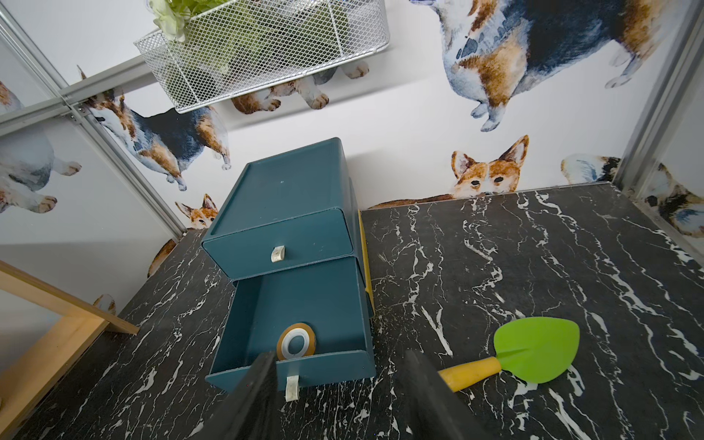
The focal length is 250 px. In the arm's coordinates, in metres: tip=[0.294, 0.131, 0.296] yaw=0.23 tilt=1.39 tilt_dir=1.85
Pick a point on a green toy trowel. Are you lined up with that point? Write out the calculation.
Green toy trowel: at (532, 351)
Where the gripper would land if lowered vertically: below the picture
Offset right in the picture ≈ 0.176 m
Offset up in the picture ≈ 0.114 m
Picture right, in the arm's axes = (cos(yaw), sin(yaw)) = (cos(0.23), sin(0.23)) = (0.974, 0.228)
Picture up, in the arm's axes = (-sin(yaw), cos(yaw)) = (-0.228, 0.974)
Move = offset right × picture right + offset up × picture up = 0.176 × (0.974, 0.228) + 0.114 × (-0.228, 0.974) = (0.145, 0.151) m
New position = tip + move = (0.294, 0.131) + (0.145, 0.151) = (0.439, 0.282) m
Distance to move = √(0.145² + 0.151²) = 0.209 m
Lined up (within 0.02 m)? 0.209 ≥ 0.02, so no
